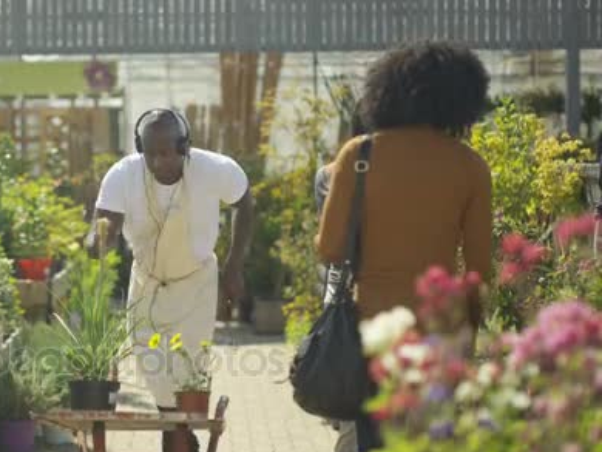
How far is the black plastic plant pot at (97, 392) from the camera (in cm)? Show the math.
Edge pixels: (68, 388), (119, 388)
Physical span ≈ 20.1 cm
Apparent span = 119 - 68 = 51 px
Focal length ≈ 1840 px
Depth = focal length · physical span / apparent span = 1840 · 20.1 / 51 = 725.2 cm
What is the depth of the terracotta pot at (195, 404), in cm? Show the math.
Edge pixels: (176, 402), (209, 402)
Physical span ≈ 12.6 cm
Apparent span = 209 - 176 = 33 px
Depth = focal length · physical span / apparent span = 1840 · 12.6 / 33 = 702.5 cm
